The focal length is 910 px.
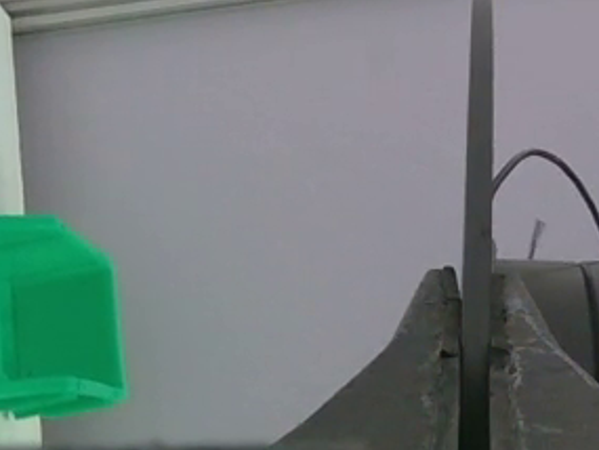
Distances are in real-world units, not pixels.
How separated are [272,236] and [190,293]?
0.092 metres

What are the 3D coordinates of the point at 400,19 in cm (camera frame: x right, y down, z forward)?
(10.9, -21.9, 95.7)

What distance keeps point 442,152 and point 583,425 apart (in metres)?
0.850

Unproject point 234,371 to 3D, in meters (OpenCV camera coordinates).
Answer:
(-0.055, 0.135, 0.876)

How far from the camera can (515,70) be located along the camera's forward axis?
0.933 m

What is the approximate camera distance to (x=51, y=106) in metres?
0.954

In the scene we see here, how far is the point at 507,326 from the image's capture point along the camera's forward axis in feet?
0.375

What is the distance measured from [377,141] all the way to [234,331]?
23.3 centimetres

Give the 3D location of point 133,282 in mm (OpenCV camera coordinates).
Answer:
(-149, 53, 903)

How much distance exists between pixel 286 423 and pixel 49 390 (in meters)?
0.270

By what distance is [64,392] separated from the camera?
0.666 m

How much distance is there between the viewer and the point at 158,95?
952 millimetres

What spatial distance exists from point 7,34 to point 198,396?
37.6 cm

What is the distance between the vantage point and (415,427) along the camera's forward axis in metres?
0.084

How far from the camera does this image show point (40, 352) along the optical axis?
77.7cm

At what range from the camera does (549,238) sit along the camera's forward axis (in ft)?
2.903

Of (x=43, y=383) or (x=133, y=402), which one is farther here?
(x=133, y=402)

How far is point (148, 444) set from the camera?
2.832 ft

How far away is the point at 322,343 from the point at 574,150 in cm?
32.3

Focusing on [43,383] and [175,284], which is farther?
[175,284]
